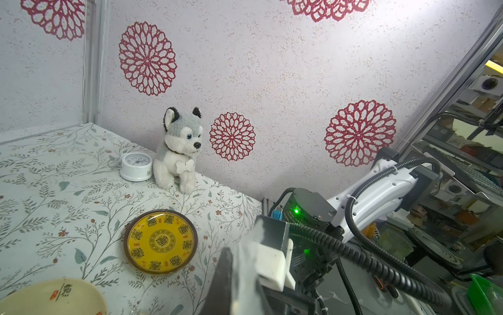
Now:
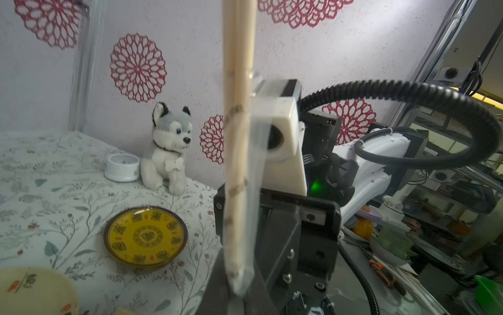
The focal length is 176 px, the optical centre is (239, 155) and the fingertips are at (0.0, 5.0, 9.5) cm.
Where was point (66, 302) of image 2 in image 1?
[97, 310]
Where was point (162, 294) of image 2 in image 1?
[176, 299]
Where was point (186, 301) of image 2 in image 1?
[196, 306]
